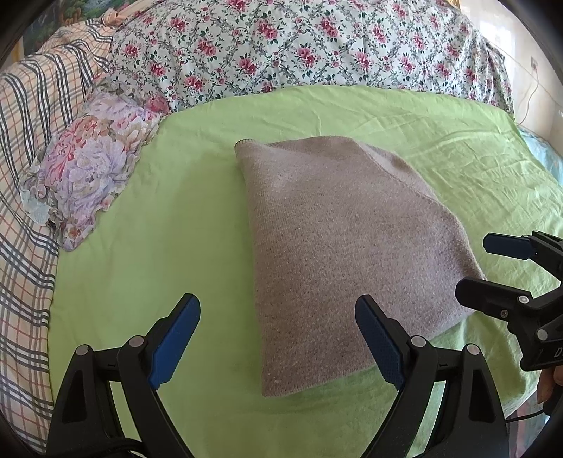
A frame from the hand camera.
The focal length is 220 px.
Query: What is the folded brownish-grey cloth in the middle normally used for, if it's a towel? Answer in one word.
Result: Drying
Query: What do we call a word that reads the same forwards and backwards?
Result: A word that reads the same both ways is called a palindrome.
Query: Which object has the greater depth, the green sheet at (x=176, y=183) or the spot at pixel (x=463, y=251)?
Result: Comparing the green sheet at (x=176, y=183) with the spot at pixel (x=463, y=251), the object at greater depth is the green sheet at (x=176, y=183).
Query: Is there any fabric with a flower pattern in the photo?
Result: Yes, there is.
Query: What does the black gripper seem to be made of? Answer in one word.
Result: Plastic
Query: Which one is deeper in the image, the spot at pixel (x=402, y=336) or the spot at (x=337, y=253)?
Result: From the camera's viewpoint, the farther of the spot at (x=337, y=253) and the spot at pixel (x=402, y=336) is the spot at (x=337, y=253).
